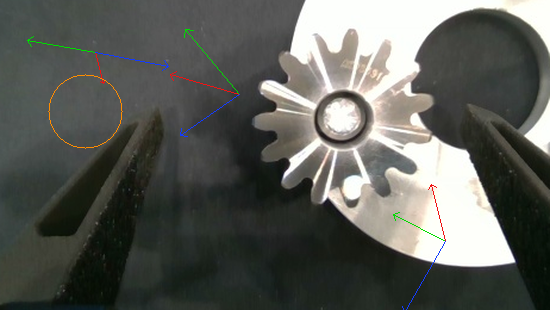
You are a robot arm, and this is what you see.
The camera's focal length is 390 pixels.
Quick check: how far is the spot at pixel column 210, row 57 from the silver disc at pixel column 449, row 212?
The real-world distance between the spot at pixel column 210, row 57 and the silver disc at pixel column 449, row 212 is approximately 106 mm.
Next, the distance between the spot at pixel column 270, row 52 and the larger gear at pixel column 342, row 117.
A string stretched from the spot at pixel column 270, row 52 to the larger gear at pixel column 342, row 117 would measure 49 mm.
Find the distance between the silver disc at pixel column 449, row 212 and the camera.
From the viewpoint of this photo, the silver disc at pixel column 449, row 212 is 145 mm away.
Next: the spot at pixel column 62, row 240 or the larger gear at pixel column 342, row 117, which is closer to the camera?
The spot at pixel column 62, row 240 and the larger gear at pixel column 342, row 117 differ in depth, and the closer of them is the spot at pixel column 62, row 240.
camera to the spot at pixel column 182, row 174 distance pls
The distance from the camera to the spot at pixel column 182, row 174 is 151 mm.
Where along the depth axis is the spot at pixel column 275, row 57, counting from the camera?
The camera sees the spot at pixel column 275, row 57 at a depth of 142 mm.
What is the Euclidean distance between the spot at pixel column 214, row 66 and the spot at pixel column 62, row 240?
The distance of the spot at pixel column 214, row 66 from the spot at pixel column 62, row 240 is about 86 mm.
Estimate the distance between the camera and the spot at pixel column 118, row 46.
The z-distance from the camera to the spot at pixel column 118, row 46 is 144 mm.
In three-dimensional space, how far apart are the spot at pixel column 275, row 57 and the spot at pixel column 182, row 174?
The Euclidean distance from the spot at pixel column 275, row 57 to the spot at pixel column 182, row 174 measures 57 mm.
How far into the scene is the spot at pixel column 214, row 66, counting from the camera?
Relative to the camera, the spot at pixel column 214, row 66 sits at a depth of 144 mm.
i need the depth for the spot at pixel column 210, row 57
The range from the camera to the spot at pixel column 210, row 57 is 144 mm.
